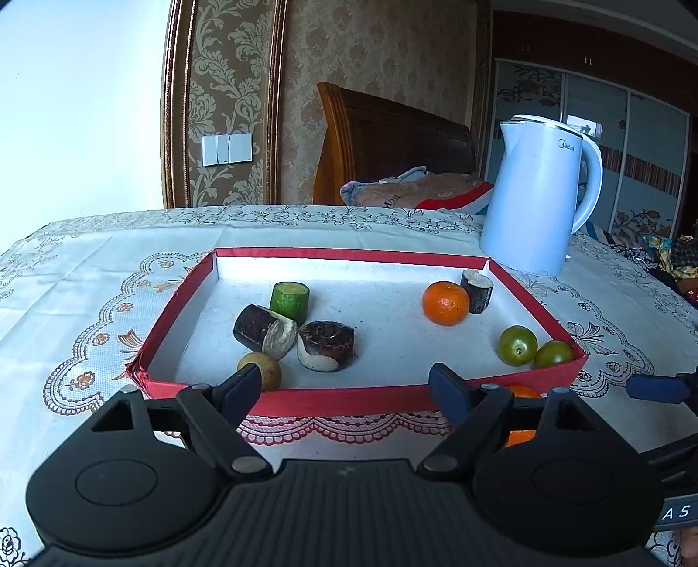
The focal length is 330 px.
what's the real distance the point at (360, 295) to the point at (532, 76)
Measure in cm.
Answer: Taking depth into account, the point at (360, 295) and the point at (532, 76) are 385.2 centimeters apart.
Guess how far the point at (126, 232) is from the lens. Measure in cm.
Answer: The depth of the point at (126, 232) is 45.8 centimeters.
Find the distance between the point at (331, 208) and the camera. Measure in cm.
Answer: The distance from the camera to the point at (331, 208) is 62.7 centimeters.
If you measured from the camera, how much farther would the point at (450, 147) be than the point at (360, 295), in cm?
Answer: The distance from the camera to the point at (450, 147) exceeds that to the point at (360, 295) by 171.6 centimeters.
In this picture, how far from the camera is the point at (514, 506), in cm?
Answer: The estimated depth of the point at (514, 506) from the camera is 4.3 centimeters.
